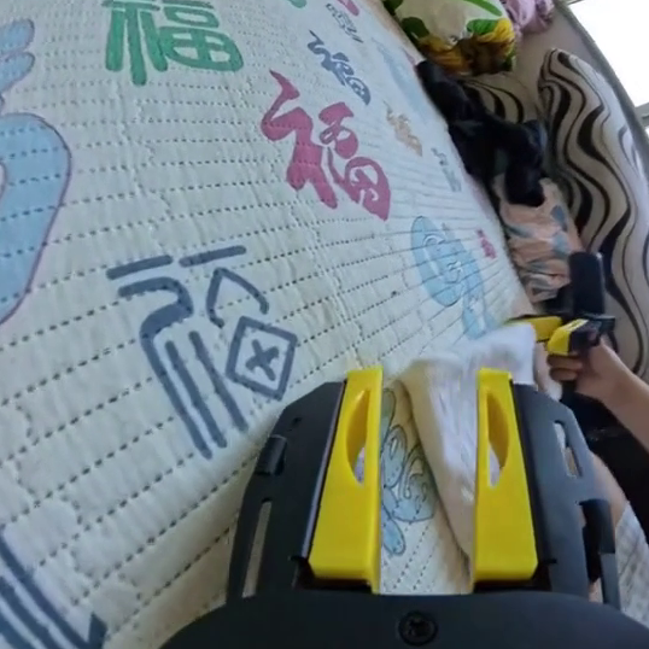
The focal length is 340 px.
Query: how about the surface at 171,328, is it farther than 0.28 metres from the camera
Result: No.
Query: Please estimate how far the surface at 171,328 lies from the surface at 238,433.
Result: About 0.04 metres.
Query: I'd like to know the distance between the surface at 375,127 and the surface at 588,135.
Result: About 0.70 metres.
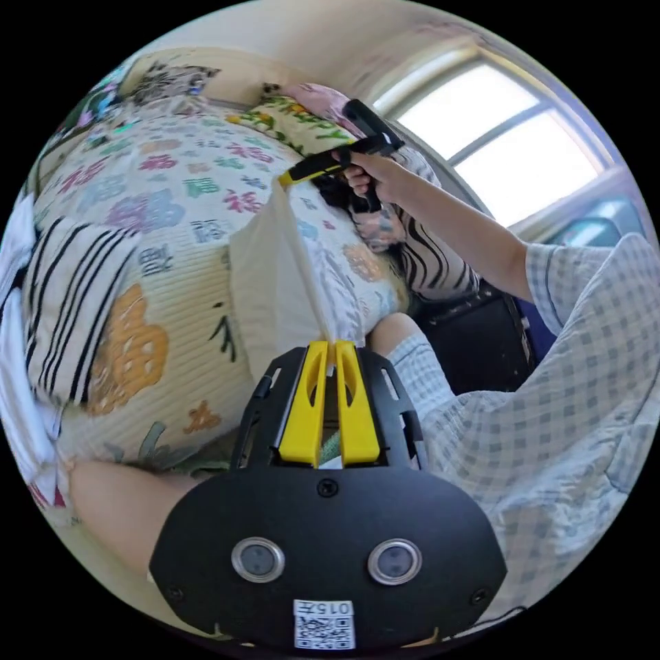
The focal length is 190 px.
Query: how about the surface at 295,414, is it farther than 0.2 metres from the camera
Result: No.
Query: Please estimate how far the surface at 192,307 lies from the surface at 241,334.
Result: About 0.10 metres.
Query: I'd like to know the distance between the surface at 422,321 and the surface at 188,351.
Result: About 0.82 metres.
